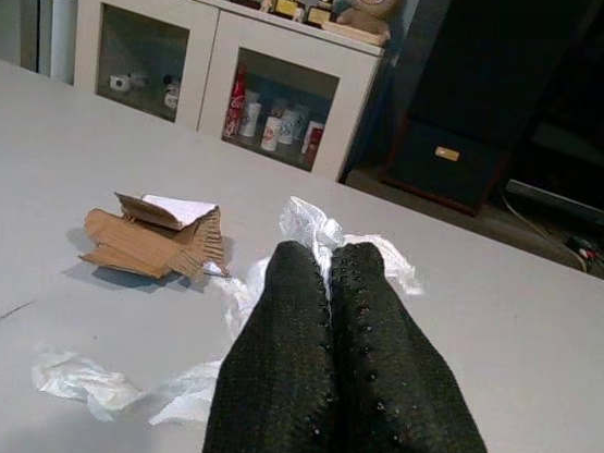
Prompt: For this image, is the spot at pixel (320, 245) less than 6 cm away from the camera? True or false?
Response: False.

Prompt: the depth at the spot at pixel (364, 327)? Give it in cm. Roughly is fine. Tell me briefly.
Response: Around 7 cm.

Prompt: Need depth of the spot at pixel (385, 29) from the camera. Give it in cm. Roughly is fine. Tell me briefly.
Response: Maybe 113 cm.

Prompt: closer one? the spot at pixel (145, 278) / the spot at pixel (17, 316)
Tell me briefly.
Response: The spot at pixel (17, 316) is closer.

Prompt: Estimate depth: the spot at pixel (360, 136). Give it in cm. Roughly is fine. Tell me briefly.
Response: Roughly 105 cm.

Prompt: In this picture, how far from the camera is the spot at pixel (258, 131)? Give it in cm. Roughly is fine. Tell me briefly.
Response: I'd estimate 111 cm.

